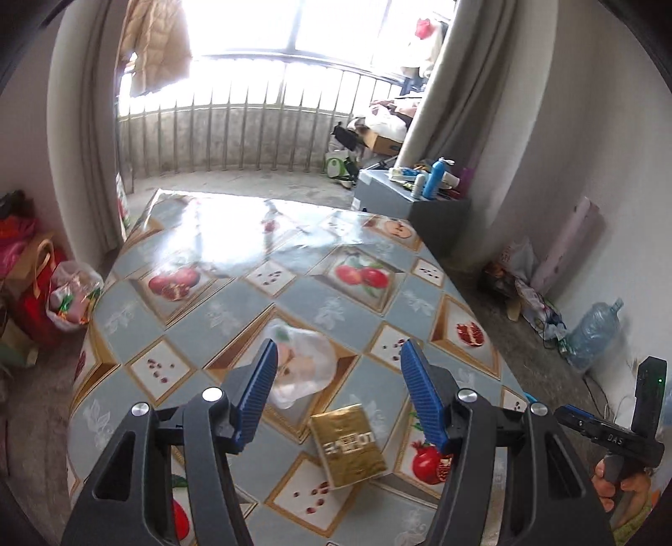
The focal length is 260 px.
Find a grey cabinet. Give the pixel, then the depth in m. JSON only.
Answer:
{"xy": [402, 197], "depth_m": 0.978}

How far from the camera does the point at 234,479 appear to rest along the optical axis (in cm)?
16.8

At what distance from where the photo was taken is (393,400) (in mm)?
266

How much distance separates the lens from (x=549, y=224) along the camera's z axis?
1.227 metres

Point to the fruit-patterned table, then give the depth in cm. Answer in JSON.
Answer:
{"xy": [235, 293], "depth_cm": 33.5}

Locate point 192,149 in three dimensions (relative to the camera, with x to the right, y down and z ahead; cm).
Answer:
(-118.4, -110.7, 169.7)

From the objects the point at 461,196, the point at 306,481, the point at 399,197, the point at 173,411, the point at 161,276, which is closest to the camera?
the point at 173,411

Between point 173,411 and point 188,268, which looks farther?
point 188,268

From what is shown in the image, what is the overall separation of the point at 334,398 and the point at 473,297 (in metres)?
1.208

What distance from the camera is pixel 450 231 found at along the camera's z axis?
4.210 feet

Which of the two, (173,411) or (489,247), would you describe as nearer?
(173,411)

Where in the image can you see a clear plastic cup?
(305,360)

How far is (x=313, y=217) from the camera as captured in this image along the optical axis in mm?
530

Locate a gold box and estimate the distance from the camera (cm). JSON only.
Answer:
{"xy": [347, 444], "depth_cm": 19.7}

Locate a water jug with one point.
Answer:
(594, 332)

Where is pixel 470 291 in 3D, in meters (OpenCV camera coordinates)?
(0.721, 0.042, 1.261)

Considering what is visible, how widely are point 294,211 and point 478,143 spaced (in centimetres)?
128.6

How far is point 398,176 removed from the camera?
41.65 inches

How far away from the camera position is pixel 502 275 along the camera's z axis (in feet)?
3.989

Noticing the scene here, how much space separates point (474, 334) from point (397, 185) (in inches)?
33.88

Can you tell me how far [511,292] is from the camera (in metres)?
1.174

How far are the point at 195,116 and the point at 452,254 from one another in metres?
2.168
